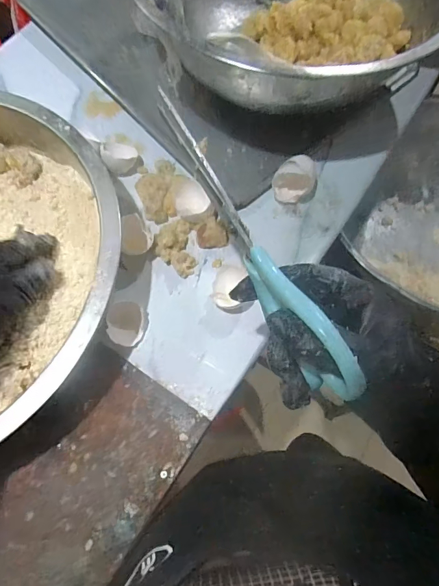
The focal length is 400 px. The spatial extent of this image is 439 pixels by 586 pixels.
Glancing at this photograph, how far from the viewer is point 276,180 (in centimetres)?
42.4

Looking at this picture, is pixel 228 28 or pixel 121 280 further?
pixel 228 28

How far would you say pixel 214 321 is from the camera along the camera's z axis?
39.2 cm

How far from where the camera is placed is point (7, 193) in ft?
1.469

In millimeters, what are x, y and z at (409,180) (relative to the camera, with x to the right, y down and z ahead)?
(287, -170, 607)

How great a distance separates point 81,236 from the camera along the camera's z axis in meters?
0.392

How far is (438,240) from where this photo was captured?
58.6cm

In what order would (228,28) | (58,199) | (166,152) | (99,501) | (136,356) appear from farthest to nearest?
1. (228,28)
2. (166,152)
3. (58,199)
4. (136,356)
5. (99,501)

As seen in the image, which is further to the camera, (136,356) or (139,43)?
(139,43)

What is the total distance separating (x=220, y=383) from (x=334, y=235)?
0.200 metres

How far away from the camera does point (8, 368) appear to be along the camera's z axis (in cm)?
31.4

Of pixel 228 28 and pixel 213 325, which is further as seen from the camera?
pixel 228 28

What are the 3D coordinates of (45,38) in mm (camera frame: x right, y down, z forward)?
(-235, -342, 540)

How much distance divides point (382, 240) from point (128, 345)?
0.411 metres

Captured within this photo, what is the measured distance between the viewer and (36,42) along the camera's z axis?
541 mm

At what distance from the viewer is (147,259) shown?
0.423 metres

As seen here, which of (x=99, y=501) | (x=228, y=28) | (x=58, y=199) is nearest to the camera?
(x=99, y=501)

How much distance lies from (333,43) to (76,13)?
33.2 centimetres

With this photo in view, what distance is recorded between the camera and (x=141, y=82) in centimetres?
49.6

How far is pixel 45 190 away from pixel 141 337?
19.9 centimetres

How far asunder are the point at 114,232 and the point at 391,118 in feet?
1.193

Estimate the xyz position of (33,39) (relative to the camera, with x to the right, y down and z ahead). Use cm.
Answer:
(-25.2, -34.3, 54.3)

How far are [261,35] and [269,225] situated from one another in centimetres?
27.0
